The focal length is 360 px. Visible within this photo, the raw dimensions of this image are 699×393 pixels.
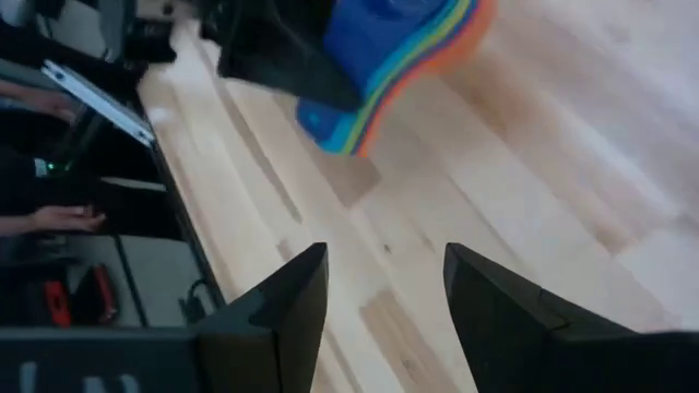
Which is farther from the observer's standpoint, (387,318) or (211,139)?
(211,139)

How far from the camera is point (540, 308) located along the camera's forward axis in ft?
0.216

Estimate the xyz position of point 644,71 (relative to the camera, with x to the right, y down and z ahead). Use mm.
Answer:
(178, -80, 215)

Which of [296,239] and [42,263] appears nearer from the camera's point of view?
[296,239]

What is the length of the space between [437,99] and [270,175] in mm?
188

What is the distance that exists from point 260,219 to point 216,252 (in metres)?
0.078

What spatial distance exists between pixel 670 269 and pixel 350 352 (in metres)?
0.231

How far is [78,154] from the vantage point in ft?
1.960

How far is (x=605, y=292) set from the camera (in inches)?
8.50

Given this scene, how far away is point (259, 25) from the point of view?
0.198m

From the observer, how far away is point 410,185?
0.953 feet

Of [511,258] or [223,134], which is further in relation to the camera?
[223,134]

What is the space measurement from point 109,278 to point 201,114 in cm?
230.5

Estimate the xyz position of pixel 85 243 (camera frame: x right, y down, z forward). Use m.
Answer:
(-1.857, 0.293, 2.432)

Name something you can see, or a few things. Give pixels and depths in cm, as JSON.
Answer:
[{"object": "cups", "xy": [383, 55], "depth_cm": 18.1}]

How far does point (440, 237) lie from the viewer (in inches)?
10.76

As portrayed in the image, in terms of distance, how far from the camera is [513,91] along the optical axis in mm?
254

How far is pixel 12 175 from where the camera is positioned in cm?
57.5
